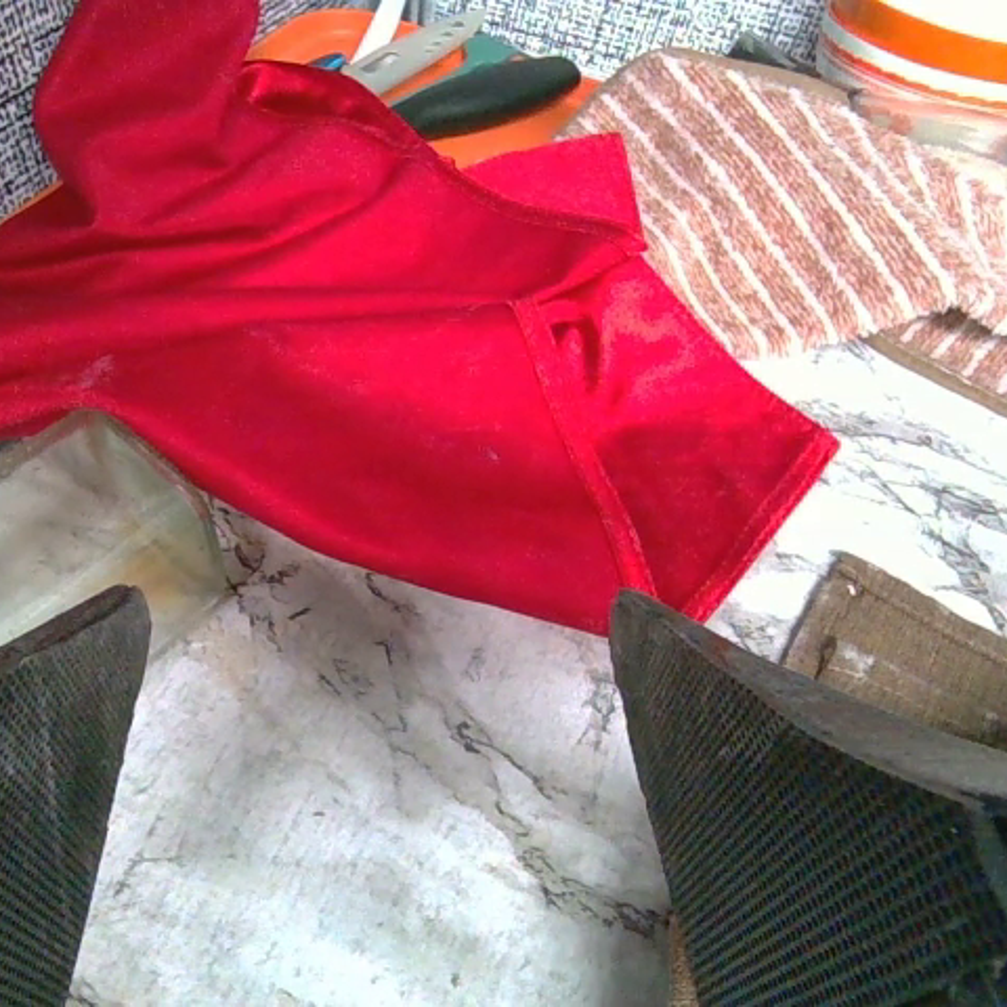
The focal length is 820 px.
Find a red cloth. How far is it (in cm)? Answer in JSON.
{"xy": [429, 366], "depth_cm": 23.4}
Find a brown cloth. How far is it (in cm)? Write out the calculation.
Position in the image: (806, 225)
Opposite edges: (792, 351), (852, 113)
Size in pixels = sqrt((852 - 792)^2 + (351 - 113)^2) = 245 px
Real size: about 9.5 cm
Depth = focal length * real size / size in pixels = 820 * 9.5 / 245 = 31.8 cm
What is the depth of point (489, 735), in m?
0.224
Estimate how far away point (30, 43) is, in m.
0.307
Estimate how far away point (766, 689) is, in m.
0.095
